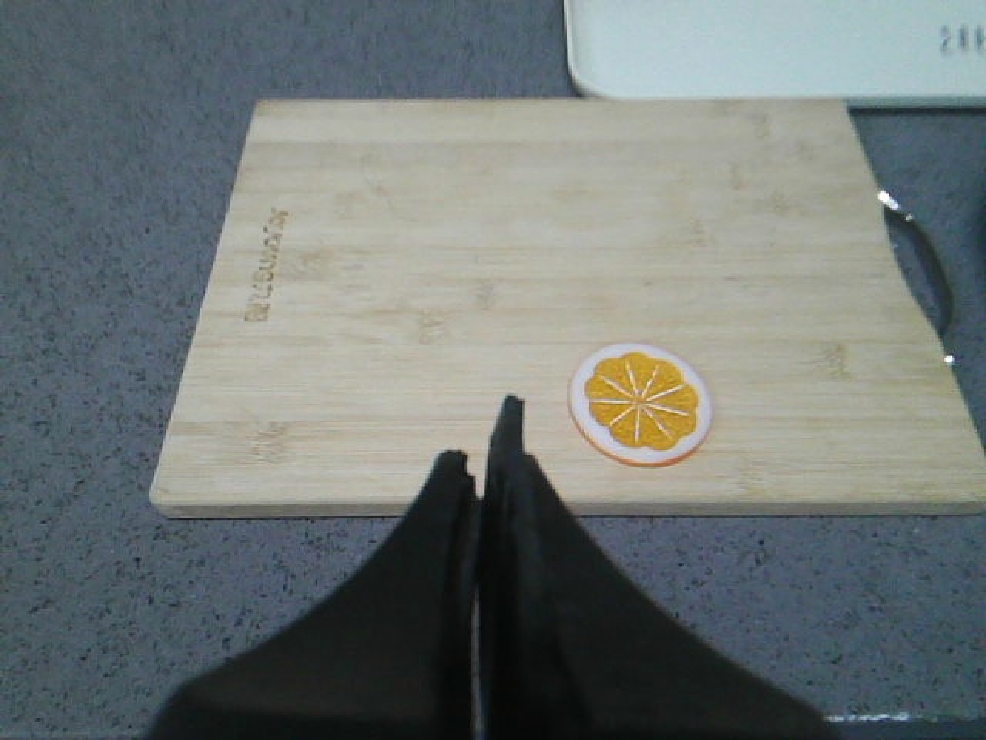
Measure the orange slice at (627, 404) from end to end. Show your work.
True size ≈ 5.7 cm
Edge pixels: (570, 404), (710, 404)
Size in pixels = 710 − 570 = 140 px
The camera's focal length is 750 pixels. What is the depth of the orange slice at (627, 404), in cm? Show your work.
Depth = focal length × true size ÷ size in pixels = 750 × 5.7 ÷ 140 = 30.5 cm
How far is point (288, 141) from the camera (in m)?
0.415
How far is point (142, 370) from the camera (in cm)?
34.7
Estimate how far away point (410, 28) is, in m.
0.507
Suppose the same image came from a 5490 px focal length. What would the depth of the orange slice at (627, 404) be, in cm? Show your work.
Depth = focal length × true size ÷ size in pixels = 5490 × 5.7 ÷ 140 = 223.5 cm
